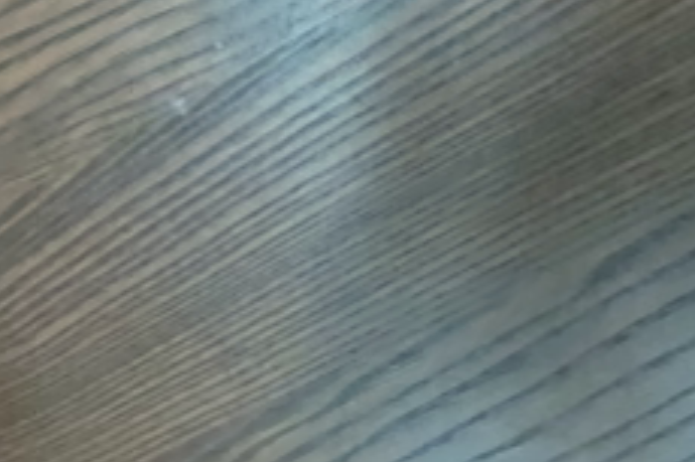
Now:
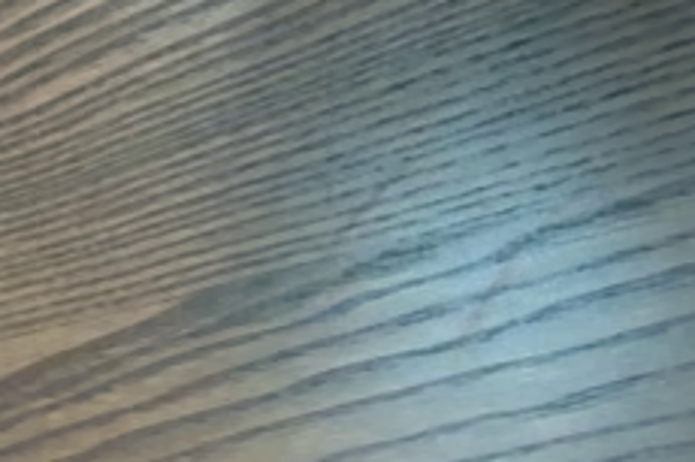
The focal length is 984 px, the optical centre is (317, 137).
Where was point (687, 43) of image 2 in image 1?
[414, 250]
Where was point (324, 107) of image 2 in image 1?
[218, 317]
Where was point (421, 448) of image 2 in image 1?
out of view
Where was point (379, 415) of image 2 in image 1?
out of view
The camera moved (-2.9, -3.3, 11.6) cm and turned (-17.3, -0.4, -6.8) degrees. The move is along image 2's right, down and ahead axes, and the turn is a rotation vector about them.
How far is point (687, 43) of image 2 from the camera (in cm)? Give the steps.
Match in image 1: (414, 250)
Lens distortion: small
Without the rotation = (414, 250) rotated by (17.3, 0.4, 6.8) degrees = (426, -38)
Disparity in x = 426 − 687 = -261 px
Pixels from centre = 426 − 317 = 109 px
Depth = (focal length × move right − pixels from centre × move ahead) ÷ disparity = (984 × (-2.9) − 109 × 11.6) ÷ (-261) = (-2853.6 − 1264.4) ÷ (-261) = -4118 ÷ (-261) = 15.8 cm
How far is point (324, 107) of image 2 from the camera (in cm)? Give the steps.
Match in image 1: (218, 317)
Lens distortion: small
Without the rotation = (218, 317) rotated by (17.3, 0.4, 6.8) degrees = (223, 5)
Disparity in y = 5 − 107 = -102 px
Pixels from centre = 5 − 137 = -132 px
Depth = (focal length × move down − pixels from centre × move ahead) ÷ disparity = (984 × (-3.3) − (-132) × 11.6) ÷ (-102) = (-3247.2 − (-1531.2)) ÷ (-102) = -1716 ÷ (-102) = 16.8 cm
